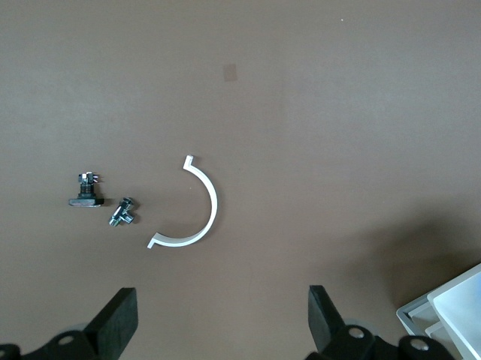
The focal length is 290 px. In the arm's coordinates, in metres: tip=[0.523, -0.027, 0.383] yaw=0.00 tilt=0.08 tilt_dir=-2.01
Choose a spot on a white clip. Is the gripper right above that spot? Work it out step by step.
White clip: pixel (159, 239)
Where the gripper would land: (244, 183)
Error right in the picture ≈ -0.163 m
Error up in the picture ≈ -0.103 m
Picture right, in the arm's axes = (cos(yaw), sin(yaw)) = (cos(0.00), sin(0.00)) = (1.000, 0.000)
Picture up, in the arm's axes = (-sin(yaw), cos(yaw)) = (0.000, 1.000)
Move = error right * picture right + error up * picture up = -0.163 * (1.000, 0.000) + (-0.103) * (0.000, 1.000) = (-0.163, -0.103) m
New position = tip + move = (0.523, -0.027) + (-0.163, -0.103) = (0.360, -0.130) m
Distance to move = sqrt((-0.163)^2 + (-0.103)^2) = 0.193 m
Lined up (within 0.02 m)? 0.193 >= 0.02, so no
